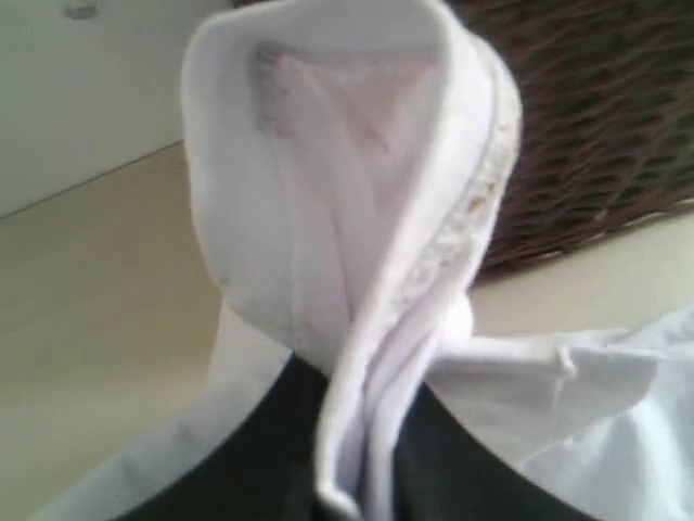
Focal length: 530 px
From where the picture was taken, point (155, 168) is about 0.429 metres away.
The estimated depth of point (643, 215) from the camera is 0.349 metres.
From where the picture was taken, point (84, 47) is about 0.344 metres away.
The range from the camera to point (680, 259) is 0.341 metres.
From the look of it, point (516, 34) is 0.179 metres from the camera.
The direct distance between point (680, 259) and point (643, 215) works out to 0.035 metres.
In the real scene, point (155, 168) and point (541, 163) are separated by 0.303 metres, point to point.
